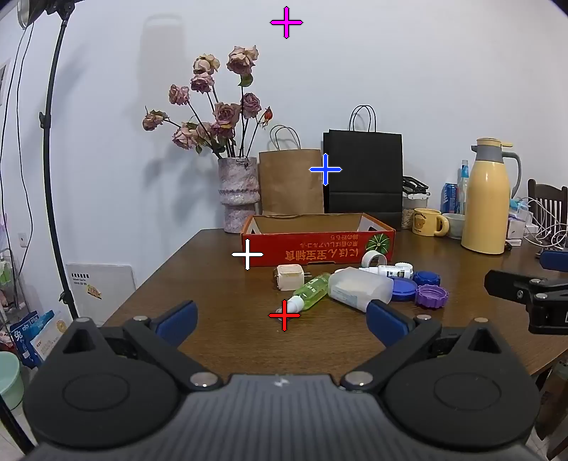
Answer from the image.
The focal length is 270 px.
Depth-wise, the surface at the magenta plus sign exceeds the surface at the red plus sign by 42 centimeters.
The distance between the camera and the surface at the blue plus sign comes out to 85 centimeters.
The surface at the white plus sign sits 54 centimeters from the camera.
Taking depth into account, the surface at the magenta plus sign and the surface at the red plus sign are 99 centimeters apart.
